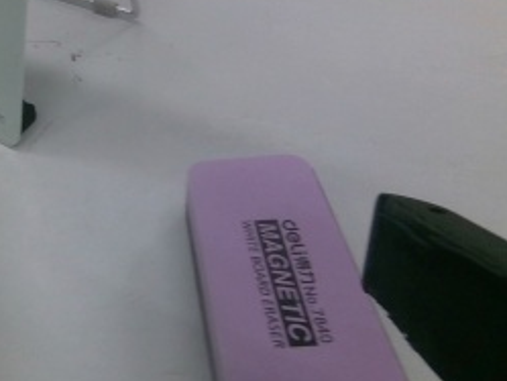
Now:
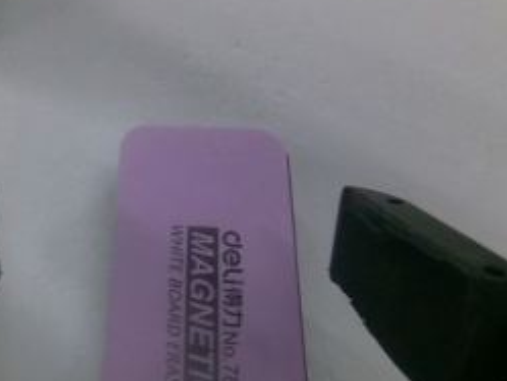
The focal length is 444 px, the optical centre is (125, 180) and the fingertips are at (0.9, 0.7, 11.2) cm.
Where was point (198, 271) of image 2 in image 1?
[271, 249]
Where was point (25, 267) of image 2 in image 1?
[115, 289]
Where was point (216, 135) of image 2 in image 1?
[257, 161]
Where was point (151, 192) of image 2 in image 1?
[220, 202]
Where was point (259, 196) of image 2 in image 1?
[301, 195]
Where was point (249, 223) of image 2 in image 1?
[299, 213]
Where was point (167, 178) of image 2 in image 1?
[229, 191]
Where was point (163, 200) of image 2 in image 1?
[230, 206]
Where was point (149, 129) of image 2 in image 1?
[206, 162]
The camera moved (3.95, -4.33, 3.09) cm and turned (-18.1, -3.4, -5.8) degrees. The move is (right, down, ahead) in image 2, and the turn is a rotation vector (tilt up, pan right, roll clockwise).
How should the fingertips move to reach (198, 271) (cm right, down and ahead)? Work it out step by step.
Same point in image 1: (271, 249)
Lens distortion: small
Without the rotation = (271, 249) rotated by (18.1, 3.4, 5.8) degrees = (300, 124)
Parallax in y = 124 - 271 = -147 px
Pixels from centre = 124 - 180 = -56 px
Depth = (focal length * move down - pixels from centre * move ahead) / parallax = (444 * (-4.33) - (-56) * 3.09) / (-147) = (-1922.52 - (-173.04)) / (-147) = -1749.48 / (-147) = 11.9 cm
Right of the camera = (x - centre x) * depth / focal length = (198 - 125) * 11.9 / 444 = 2.0 cm
Down from the camera = (y - centre y) * depth / focal length = (271 - 180) * 11.9 / 444 = 2.4 cm
Offset = (right, down, depth) - fingertips = (2.0, 2.4, 11.9) - (0.9, 0.7, 11.2) = (1.1, 1.7, 0.7) cm
Would the fingertips close on that exact spot? no
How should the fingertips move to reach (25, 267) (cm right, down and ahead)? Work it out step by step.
Same point in image 1: (115, 289)
Lens distortion: small
Without the rotation = (115, 289) rotated by (18.1, 3.4, 5.8) degrees = (138, 147)
Parallax in y = 147 - 267 = -120 px
Pixels from centre = 147 - 180 = -33 px
Depth = (focal length * move down - pixels from centre * move ahead) / parallax = (444 * (-4.33) - (-33) * 3.09) / (-120) = (-1922.52 - (-101.97)) / (-120) = -1820.55 / (-120) = 15.2 cm
Right of the camera = (x - centre x) * depth / focal length = (25 - 125) * 15.2 / 444 = -3.4 cm
Down from the camera = (y - centre y) * depth / focal length = (267 - 180) * 15.2 / 444 = 3.0 cm
Offset = (right, down, depth) - fingertips = (-3.4, 3.0, 15.2) - (0.9, 0.7, 11.2) = (-4.3, 2.3, 4.0) cm
Would the fingertips close on that exact spot? no
